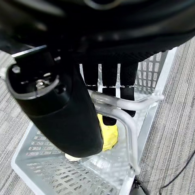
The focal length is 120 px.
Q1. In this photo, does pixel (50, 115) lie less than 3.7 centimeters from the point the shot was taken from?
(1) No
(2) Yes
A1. 1

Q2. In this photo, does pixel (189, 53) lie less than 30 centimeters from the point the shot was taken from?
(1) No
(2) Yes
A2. 1

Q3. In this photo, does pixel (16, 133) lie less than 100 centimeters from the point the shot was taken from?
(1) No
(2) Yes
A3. 2

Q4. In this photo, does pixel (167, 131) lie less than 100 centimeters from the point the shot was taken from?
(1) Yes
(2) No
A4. 1

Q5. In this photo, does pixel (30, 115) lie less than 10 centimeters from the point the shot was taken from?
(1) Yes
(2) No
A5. 1

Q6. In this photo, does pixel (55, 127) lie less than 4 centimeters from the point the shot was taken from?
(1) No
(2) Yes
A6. 1

